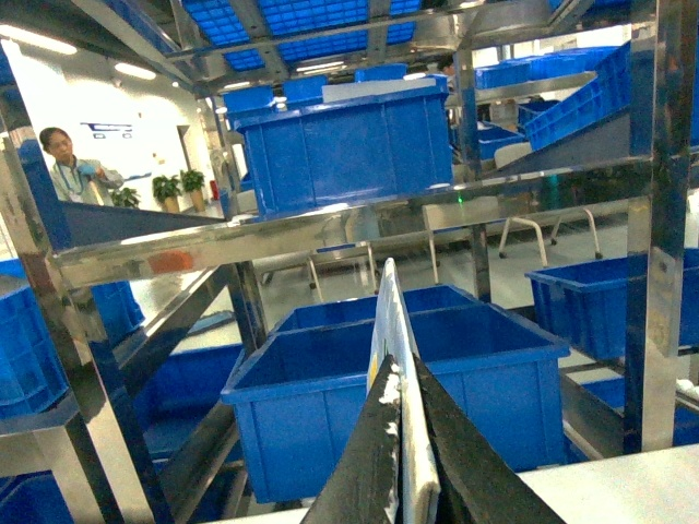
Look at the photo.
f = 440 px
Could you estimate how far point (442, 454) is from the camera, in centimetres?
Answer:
7.0 cm.
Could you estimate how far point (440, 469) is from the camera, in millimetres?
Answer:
70 mm.
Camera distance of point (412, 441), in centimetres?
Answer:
7.4 cm.
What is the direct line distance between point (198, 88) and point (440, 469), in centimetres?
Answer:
113.7 cm.
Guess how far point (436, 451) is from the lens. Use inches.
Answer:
2.8 in.
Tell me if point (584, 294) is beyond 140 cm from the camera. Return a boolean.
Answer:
False
